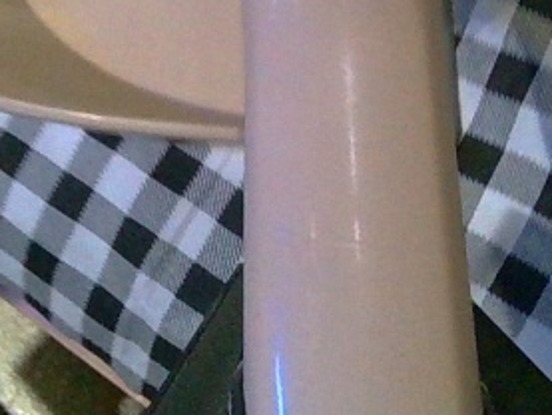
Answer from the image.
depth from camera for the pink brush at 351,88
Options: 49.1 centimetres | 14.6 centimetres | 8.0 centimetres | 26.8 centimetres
8.0 centimetres
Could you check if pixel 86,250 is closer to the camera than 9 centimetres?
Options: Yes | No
No
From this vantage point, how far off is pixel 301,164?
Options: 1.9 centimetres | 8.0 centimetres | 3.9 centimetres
8.0 centimetres
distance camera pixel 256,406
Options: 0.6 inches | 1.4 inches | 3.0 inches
3.0 inches
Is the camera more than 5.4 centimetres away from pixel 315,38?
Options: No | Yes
Yes
